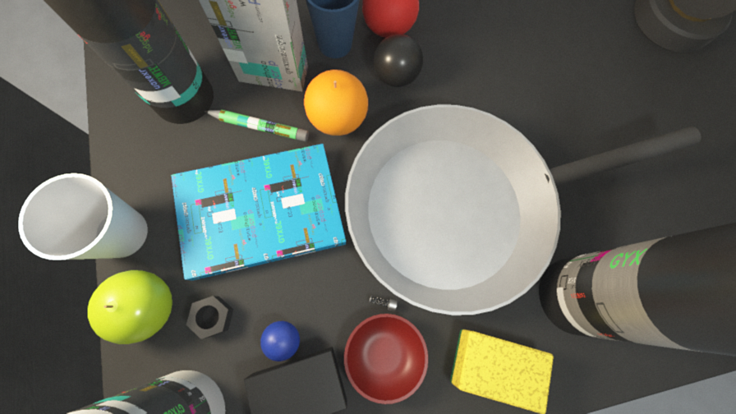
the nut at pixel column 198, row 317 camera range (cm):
40.2
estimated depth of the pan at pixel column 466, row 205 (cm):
45.7
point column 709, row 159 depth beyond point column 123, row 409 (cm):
23.3
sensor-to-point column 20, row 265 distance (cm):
56.7
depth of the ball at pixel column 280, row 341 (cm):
37.4
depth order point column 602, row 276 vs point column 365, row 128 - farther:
point column 365, row 128
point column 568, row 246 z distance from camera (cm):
45.4
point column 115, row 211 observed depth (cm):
35.7
